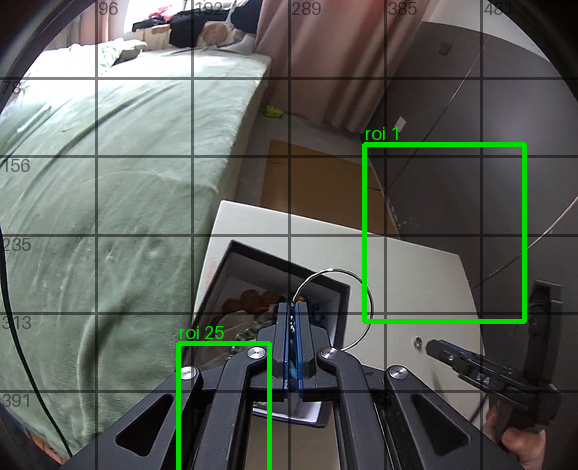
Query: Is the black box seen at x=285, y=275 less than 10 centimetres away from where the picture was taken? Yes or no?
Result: no
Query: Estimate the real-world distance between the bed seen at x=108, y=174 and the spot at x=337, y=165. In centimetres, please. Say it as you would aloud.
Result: one hundred eighteen centimetres
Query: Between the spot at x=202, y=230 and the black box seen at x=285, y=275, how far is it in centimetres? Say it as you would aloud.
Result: twelve centimetres
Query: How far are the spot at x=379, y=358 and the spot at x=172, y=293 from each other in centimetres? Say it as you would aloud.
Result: twenty-two centimetres
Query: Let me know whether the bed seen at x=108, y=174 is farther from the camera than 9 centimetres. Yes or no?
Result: yes
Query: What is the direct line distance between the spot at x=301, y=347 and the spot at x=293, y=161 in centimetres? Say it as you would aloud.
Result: one hundred fourteen centimetres
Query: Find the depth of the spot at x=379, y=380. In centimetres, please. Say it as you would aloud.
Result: seven centimetres
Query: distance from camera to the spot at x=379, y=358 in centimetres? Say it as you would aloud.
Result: twenty-one centimetres
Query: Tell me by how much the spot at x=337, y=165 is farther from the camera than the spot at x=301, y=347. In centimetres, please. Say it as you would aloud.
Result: one hundred thirteen centimetres
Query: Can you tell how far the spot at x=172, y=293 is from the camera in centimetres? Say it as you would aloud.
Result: nineteen centimetres
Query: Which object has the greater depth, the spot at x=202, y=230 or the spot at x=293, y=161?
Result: the spot at x=293, y=161
